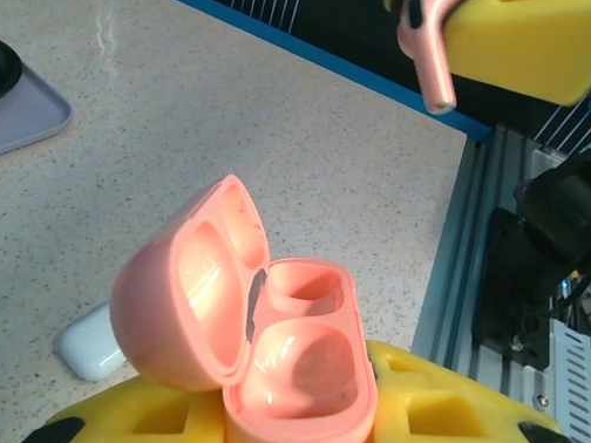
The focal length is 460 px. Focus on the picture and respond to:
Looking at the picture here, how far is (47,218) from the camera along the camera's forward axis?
38.9 cm

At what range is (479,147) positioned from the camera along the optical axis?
0.68 metres

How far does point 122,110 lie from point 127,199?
13.6cm

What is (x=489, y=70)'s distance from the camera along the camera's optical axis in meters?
0.10

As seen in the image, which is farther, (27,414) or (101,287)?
(101,287)

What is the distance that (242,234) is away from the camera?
98 mm

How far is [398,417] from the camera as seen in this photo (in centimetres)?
6.3

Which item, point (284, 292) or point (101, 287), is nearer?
point (284, 292)

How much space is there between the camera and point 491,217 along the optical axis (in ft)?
1.77

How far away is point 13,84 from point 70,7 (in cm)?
22.3

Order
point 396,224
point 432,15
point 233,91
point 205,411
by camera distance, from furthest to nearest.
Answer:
point 233,91 > point 396,224 > point 432,15 > point 205,411

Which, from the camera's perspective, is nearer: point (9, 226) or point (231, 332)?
point (231, 332)

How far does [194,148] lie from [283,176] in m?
0.10

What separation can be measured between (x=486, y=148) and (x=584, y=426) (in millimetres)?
401

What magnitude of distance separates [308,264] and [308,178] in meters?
0.41

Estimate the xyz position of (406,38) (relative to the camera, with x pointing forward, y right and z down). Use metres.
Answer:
(0.094, 0.023, -0.039)

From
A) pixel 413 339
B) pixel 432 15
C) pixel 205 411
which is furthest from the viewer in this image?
pixel 413 339

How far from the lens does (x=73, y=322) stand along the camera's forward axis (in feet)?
1.10

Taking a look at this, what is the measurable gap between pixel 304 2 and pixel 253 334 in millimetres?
731

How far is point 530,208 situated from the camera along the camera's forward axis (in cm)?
40.1

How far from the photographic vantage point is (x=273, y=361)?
7.2cm

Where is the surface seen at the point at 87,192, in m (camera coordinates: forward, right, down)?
(0.417, -0.192, -0.027)

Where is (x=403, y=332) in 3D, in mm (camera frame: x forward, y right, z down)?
(406, 95, 97)
